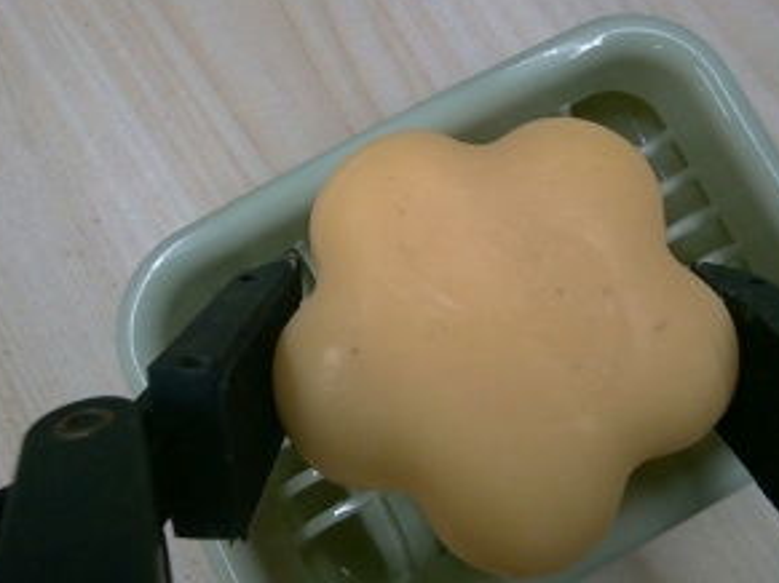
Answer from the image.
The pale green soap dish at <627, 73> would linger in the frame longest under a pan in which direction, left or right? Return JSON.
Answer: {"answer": "right"}
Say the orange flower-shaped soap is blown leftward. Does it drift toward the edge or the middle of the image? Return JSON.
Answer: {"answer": "the middle"}
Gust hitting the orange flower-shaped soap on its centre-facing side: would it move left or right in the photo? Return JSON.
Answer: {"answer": "right"}
